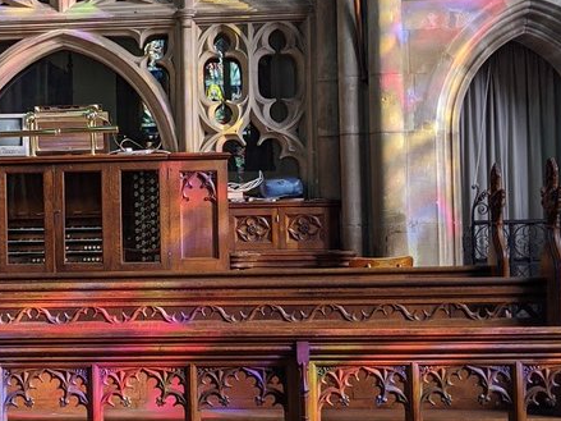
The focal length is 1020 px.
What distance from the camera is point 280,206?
370 inches

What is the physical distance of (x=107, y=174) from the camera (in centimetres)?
779

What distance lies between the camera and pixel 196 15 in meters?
9.59

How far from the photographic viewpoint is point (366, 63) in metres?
9.45

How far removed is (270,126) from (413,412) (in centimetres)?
578

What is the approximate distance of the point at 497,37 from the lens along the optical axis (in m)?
9.52

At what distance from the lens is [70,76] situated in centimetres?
1234

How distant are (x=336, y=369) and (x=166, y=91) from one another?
592 centimetres

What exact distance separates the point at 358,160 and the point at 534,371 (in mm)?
5182

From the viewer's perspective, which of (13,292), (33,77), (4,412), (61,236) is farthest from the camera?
(33,77)

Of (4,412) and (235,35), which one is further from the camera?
(235,35)

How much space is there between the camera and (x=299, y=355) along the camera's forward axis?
13.6 ft

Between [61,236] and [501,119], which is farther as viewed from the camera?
[501,119]

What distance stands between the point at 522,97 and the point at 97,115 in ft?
14.8

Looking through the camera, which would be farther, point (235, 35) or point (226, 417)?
point (235, 35)

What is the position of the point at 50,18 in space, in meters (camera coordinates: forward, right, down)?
(9.54, -2.19, -1.84)

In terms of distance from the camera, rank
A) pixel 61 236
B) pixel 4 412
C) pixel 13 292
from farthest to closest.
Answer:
pixel 61 236
pixel 13 292
pixel 4 412

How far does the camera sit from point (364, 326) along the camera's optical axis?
434 centimetres

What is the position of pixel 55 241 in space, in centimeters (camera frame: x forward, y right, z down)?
(774, -173, 24)

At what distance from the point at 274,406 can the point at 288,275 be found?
1506 millimetres

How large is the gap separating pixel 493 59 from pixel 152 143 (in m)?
3.52

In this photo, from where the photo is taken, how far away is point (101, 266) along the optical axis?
25.4 feet

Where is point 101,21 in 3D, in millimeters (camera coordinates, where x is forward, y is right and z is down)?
(9596, -1701, -1812)
